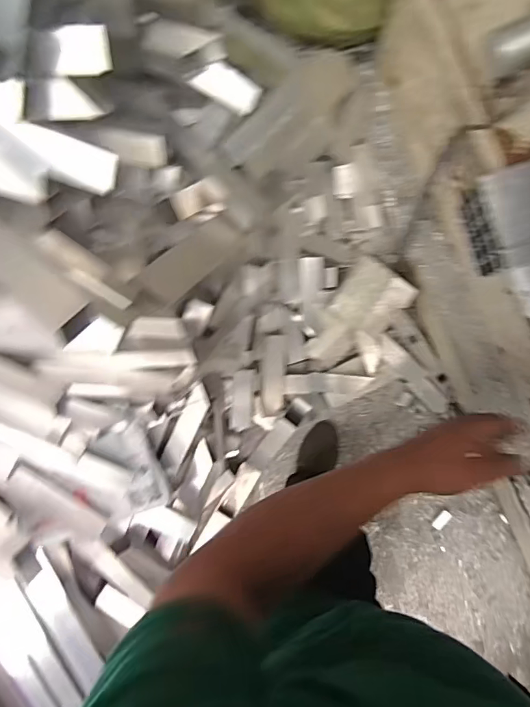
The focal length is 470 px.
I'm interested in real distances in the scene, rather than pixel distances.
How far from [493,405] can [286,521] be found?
881mm

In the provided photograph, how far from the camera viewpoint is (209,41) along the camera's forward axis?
2.721 ft

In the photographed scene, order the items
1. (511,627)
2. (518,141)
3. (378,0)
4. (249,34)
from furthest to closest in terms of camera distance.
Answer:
1. (511,627)
2. (249,34)
3. (378,0)
4. (518,141)

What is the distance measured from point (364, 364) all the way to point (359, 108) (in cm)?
59.9

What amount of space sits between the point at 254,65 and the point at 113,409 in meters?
0.777

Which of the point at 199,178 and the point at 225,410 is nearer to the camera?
the point at 199,178

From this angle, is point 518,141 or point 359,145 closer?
point 518,141

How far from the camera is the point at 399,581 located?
126.9 centimetres

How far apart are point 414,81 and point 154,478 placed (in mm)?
994

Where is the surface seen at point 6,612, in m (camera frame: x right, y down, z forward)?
(-0.597, 0.599, 1.079)

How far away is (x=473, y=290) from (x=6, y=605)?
128.5cm

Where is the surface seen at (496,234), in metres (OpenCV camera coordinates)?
(0.313, -0.160, 0.641)

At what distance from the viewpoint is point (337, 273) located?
118.5 centimetres

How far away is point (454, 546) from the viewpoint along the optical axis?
126.4 centimetres

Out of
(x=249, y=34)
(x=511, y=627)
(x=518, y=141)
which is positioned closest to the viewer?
(x=518, y=141)

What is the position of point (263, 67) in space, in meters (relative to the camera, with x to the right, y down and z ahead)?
(-0.002, -0.602, 1.029)

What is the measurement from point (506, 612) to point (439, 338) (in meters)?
0.791

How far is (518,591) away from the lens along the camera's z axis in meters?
1.254

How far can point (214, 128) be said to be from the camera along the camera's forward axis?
3.398ft

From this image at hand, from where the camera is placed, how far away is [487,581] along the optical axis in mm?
1261

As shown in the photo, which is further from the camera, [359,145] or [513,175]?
[359,145]

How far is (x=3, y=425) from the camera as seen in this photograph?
97.8 cm

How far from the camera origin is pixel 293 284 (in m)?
1.210
